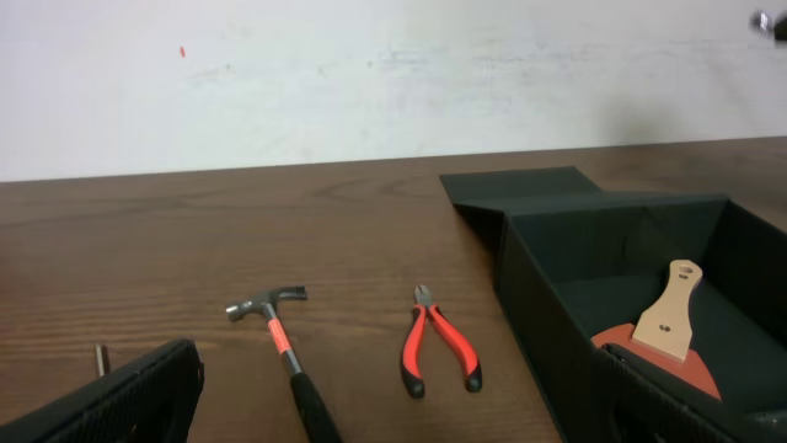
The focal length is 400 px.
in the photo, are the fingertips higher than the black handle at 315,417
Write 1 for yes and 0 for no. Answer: 1.
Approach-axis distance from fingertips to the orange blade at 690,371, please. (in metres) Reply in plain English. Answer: The approach depth from the fingertips to the orange blade at 690,371 is about 0.121 metres.
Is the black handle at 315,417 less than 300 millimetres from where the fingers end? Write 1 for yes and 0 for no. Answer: 1
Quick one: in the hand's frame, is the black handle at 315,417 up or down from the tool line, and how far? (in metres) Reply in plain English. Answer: The up/down move of the end effector in its own frame that lines it up with the black handle at 315,417 is 0.150 metres down.
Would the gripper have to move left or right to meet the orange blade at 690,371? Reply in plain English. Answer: To line up with the orange blade at 690,371, the gripper must shift right.
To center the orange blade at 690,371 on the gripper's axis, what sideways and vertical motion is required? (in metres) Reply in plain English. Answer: To line the gripper up with the orange blade at 690,371 in its own frame, it should move 0.195 metres right and 0.131 metres down.
